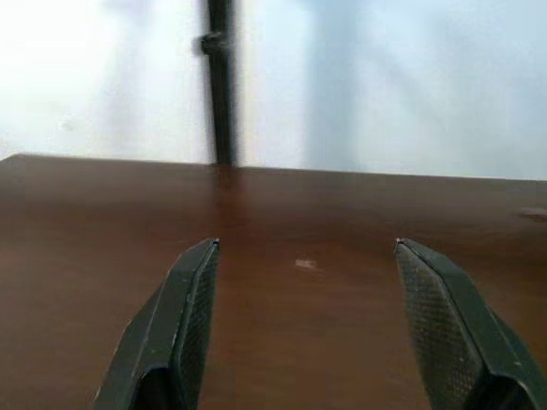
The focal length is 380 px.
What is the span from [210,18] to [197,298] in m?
0.627

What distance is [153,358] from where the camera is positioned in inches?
2.60

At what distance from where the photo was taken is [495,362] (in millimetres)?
67

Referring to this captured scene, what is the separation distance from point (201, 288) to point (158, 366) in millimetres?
23

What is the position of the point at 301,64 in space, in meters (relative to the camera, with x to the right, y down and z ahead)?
(0.049, -0.246, 0.663)

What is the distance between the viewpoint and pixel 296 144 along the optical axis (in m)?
0.718

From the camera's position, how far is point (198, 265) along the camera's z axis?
0.289 ft

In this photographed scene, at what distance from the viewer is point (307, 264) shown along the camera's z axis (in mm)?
377

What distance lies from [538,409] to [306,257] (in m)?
0.329

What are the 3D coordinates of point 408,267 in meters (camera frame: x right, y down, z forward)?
(0.035, 0.016, 0.100)

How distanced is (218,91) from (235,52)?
7.3 cm

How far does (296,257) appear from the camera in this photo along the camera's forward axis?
1.282 feet

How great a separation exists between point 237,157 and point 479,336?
645mm

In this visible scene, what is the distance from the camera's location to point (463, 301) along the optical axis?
3.07 inches

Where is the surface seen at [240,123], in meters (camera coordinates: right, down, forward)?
(-0.061, -0.151, 0.703)

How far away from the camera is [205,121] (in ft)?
2.256

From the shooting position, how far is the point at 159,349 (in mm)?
68
